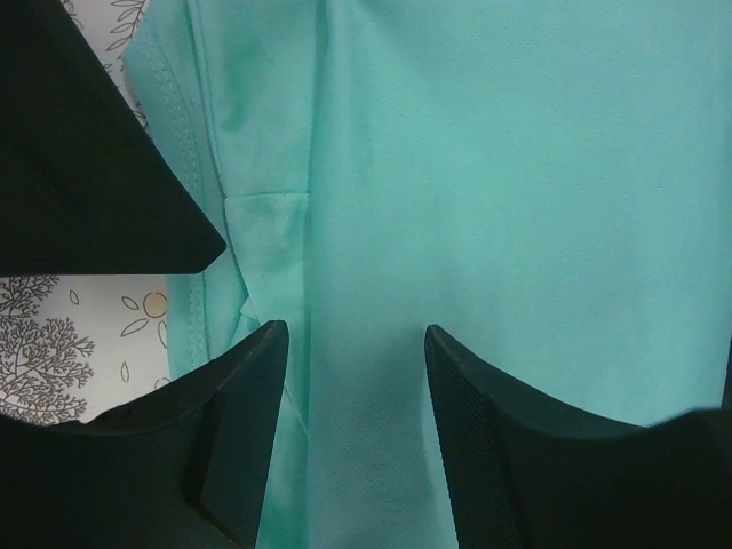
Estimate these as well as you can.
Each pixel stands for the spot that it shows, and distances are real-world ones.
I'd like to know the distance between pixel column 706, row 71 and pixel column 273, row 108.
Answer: Around 148 mm.
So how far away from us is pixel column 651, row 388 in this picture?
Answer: Around 159 mm.
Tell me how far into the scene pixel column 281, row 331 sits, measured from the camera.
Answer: Around 142 mm.
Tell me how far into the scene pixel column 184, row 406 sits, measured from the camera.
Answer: Around 80 mm.
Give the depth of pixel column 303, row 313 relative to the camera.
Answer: Around 165 mm.
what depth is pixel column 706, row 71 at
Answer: Around 148 mm.
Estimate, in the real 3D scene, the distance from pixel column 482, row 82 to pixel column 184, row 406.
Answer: Around 135 mm.
